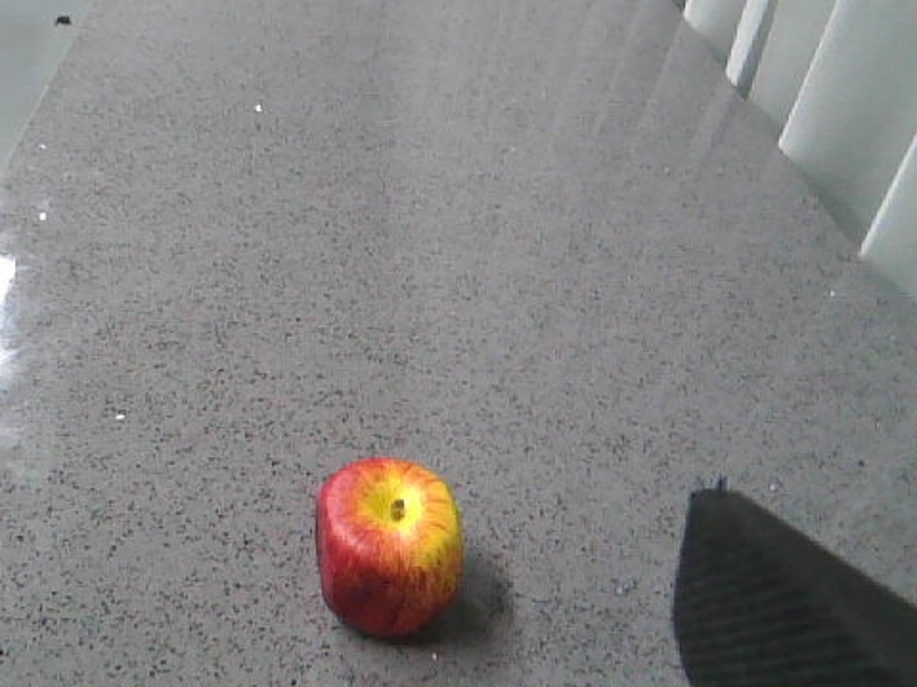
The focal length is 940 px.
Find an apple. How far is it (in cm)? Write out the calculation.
Location: (389, 538)
Edges: (389, 458), (389, 636)
Apparent size = 636 - 458 = 178 px
Actual size ≈ 7.8 cm
Depth = focal length · actual size / apparent size = 940 · 7.8 / 178 = 41.2 cm
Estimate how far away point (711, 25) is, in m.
1.089
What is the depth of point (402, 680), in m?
0.418
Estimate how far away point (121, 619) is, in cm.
42.9
